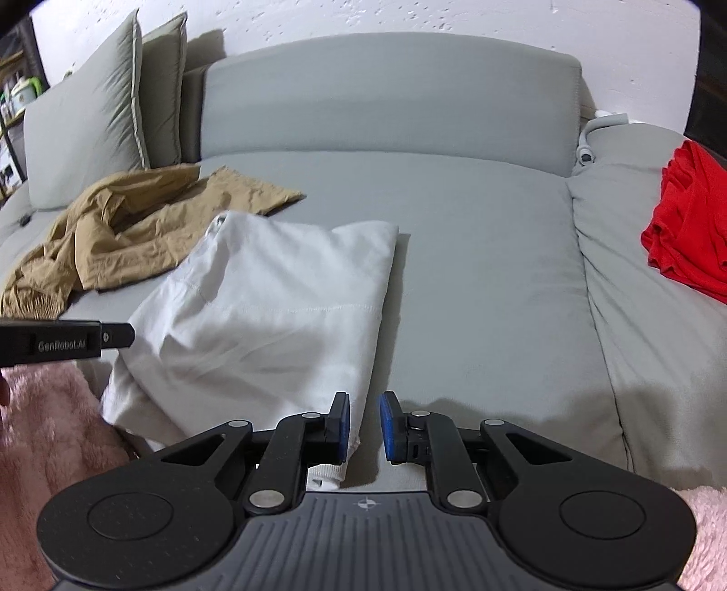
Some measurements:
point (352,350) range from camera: 229 mm.
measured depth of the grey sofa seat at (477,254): 345 mm.
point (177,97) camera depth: 653 mm.
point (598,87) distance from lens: 507 mm.
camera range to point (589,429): 188 mm.
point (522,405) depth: 206 mm.
